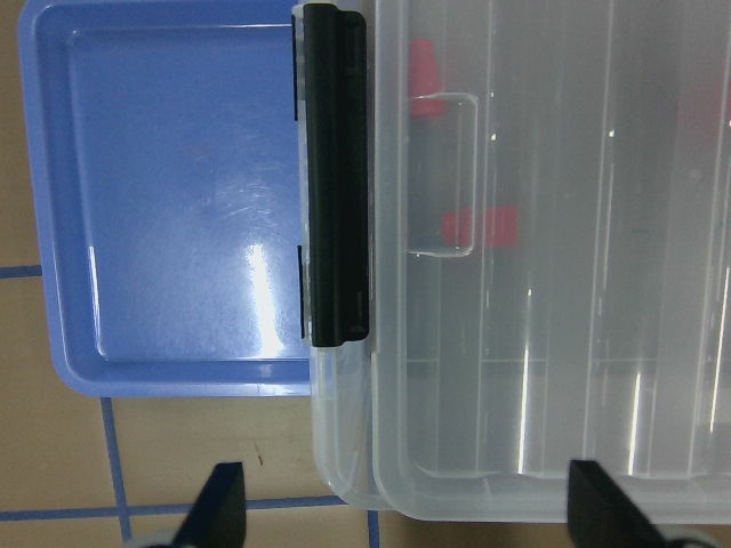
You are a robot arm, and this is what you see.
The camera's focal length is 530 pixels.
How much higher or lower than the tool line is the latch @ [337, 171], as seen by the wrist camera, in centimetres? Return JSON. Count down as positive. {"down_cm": -10.0}
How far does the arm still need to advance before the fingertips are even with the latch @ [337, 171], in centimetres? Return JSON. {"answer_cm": 13.1}
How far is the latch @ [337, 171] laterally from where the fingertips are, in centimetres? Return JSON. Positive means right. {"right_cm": -2.9}
